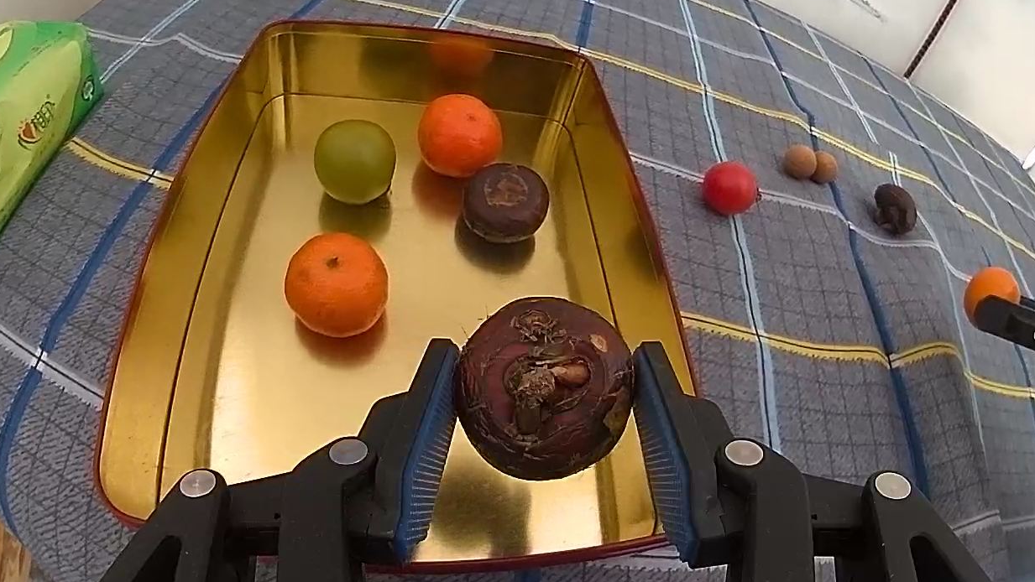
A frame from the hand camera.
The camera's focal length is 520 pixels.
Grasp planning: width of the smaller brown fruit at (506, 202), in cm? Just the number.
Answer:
3.8
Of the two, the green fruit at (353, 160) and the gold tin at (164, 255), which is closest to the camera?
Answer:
gold tin
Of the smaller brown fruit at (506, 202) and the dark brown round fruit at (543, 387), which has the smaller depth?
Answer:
dark brown round fruit
